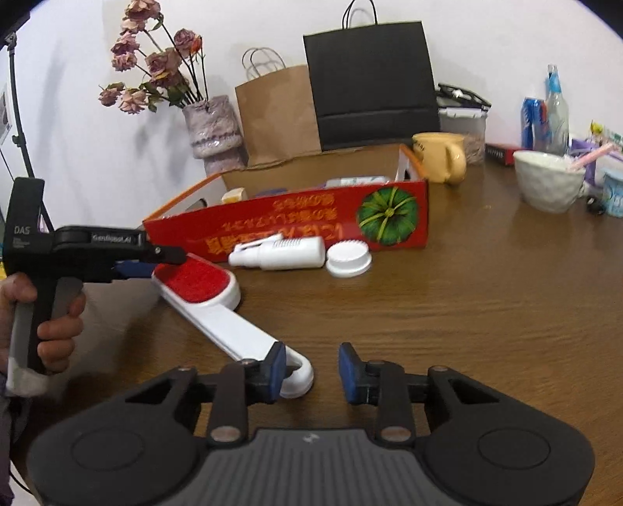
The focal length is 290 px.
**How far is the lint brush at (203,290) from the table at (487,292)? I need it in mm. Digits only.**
235

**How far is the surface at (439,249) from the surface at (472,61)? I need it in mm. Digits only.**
578

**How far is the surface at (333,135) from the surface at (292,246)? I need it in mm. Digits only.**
409

